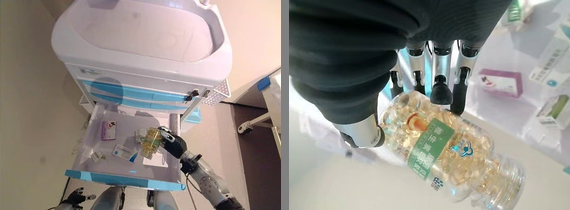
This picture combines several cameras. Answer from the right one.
Find the real distance, not the image one, between point (460, 186) and the bottle at (452, 162). Reply in plain English.
The 3D distance between point (460, 186) and the bottle at (452, 162) comes to 0.015 m.
Is the bottle at (452, 162) more distant from the camera than 0.17 m? (Y/N)
N
Along the viewing direction, how far away is point (467, 149)? Reply in plain English.
The range from the camera to point (467, 149) is 0.090 m.
